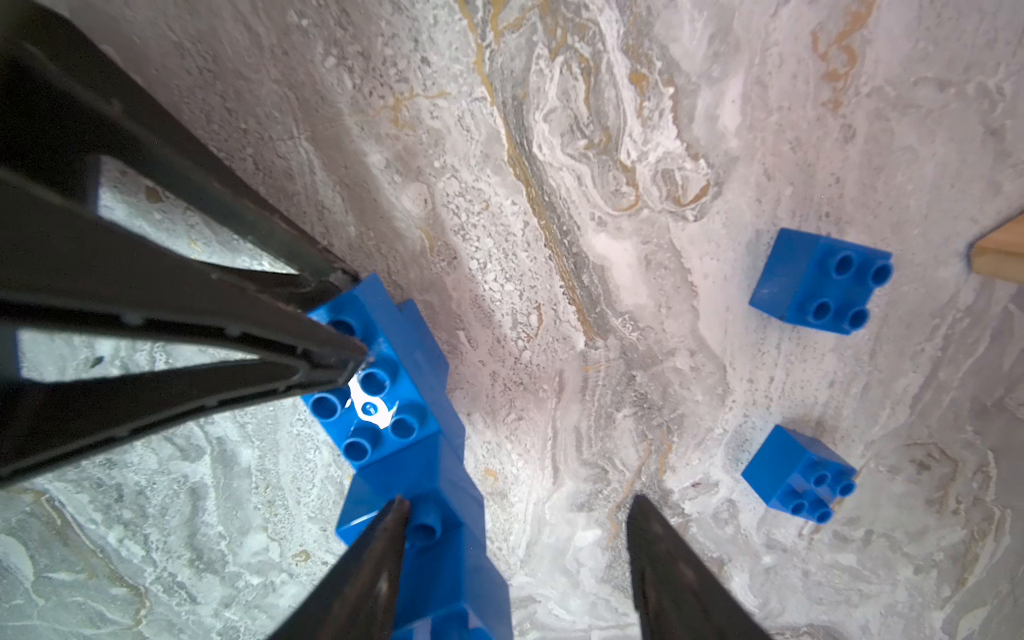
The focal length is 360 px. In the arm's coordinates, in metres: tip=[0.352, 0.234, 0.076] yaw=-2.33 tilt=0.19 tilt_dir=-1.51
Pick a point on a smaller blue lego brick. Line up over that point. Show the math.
Smaller blue lego brick: at (823, 276)
Spot straight below the gripper: (495, 388)
Gap right in the image ≈ 0.118 m
Gap up in the image ≈ 0.049 m
Image right, in the arm's axes = (cos(yaw), sin(yaw)) = (cos(-2.33), sin(-2.33)) = (-0.688, -0.725)
Image up, in the arm's axes = (-sin(yaw), cos(yaw)) = (0.725, -0.688)
Move = gap right × image right + gap up × image up = 0.118 × (-0.688, -0.725) + 0.049 × (0.725, -0.688) = (-0.046, -0.119) m
Target = tip + move = (0.352, 0.234) + (-0.046, -0.119) = (0.306, 0.115) m
Length of the move = √((-0.046)² + (-0.119)²) = 0.128 m
Lined up to begin with (within 0.02 m)? 0.128 ≥ 0.02, so no
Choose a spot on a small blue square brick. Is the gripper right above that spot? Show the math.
Small blue square brick: at (403, 374)
Spot straight below the gripper: (495, 388)
Gap right in the image ≈ -0.030 m
Gap up in the image ≈ 0.028 m
Image right, in the arm's axes = (cos(yaw), sin(yaw)) = (cos(-2.33), sin(-2.33)) = (-0.688, -0.725)
Image up, in the arm's axes = (-sin(yaw), cos(yaw)) = (0.725, -0.688)
Move = gap right × image right + gap up × image up = -0.030 × (-0.688, -0.725) + 0.028 × (0.725, -0.688) = (0.041, 0.002) m
Target = tip + move = (0.352, 0.234) + (0.041, 0.002) = (0.393, 0.236) m
Length of the move = √(0.041² + 0.002²) = 0.041 m
Lined up (within 0.02 m)? 0.041 ≥ 0.02, so no
